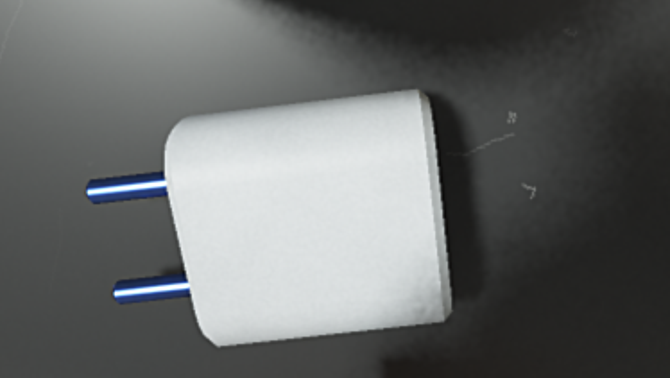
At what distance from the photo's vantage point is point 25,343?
0.464ft

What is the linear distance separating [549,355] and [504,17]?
0.226ft

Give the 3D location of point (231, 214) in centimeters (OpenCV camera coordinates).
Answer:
(-1.6, 0.4, 10.4)

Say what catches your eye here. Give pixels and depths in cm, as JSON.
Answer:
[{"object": "plug", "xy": [300, 219], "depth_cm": 10.4}]

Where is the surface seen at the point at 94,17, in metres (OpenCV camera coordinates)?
(-0.042, -0.030, 0.122)

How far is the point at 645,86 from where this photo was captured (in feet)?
0.381

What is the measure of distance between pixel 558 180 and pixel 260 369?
72 millimetres

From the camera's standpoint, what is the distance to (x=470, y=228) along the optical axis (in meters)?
0.126

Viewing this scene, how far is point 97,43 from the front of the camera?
0.405 ft

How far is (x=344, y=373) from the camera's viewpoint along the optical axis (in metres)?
0.137

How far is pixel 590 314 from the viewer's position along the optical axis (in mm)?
129

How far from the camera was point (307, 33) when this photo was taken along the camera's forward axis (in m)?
0.119

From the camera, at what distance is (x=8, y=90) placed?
12.7 centimetres
